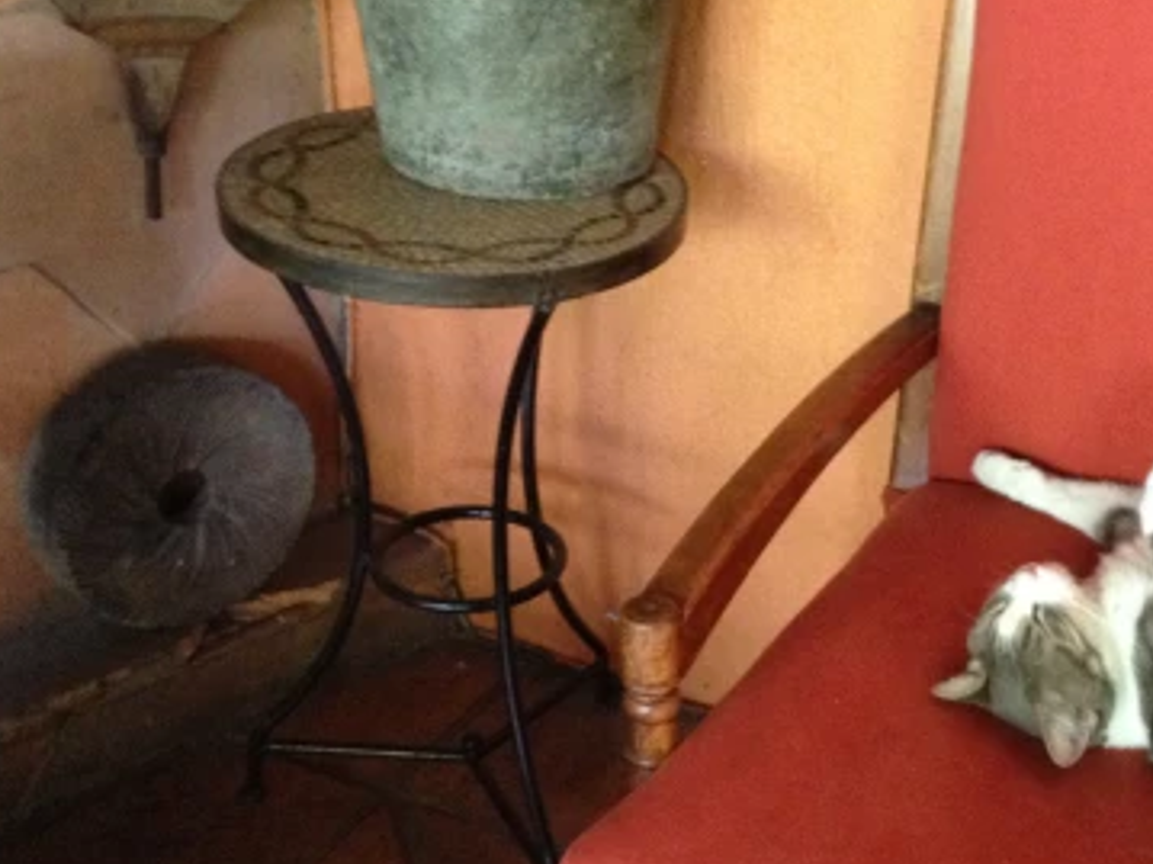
**Question:** Tell me how far it is between the side table located at column 460, row 264 and the stone disc located at column 168, row 486.
[A] 0.75 m
[B] 1.57 m
[C] 1.09 m
[D] 0.52 m
**Answer:** [D]

**Question:** how wide would u say the stone disc is
[A] 0.45 m
[B] 0.23 m
**Answer:** [B]

**Question:** How much distance separates the camera from the stone disc?
[A] 4.61 m
[B] 2.24 m
**Answer:** [B]

**Question:** distance from camera to the side table?
[A] 1.06 m
[B] 1.83 m
**Answer:** [B]

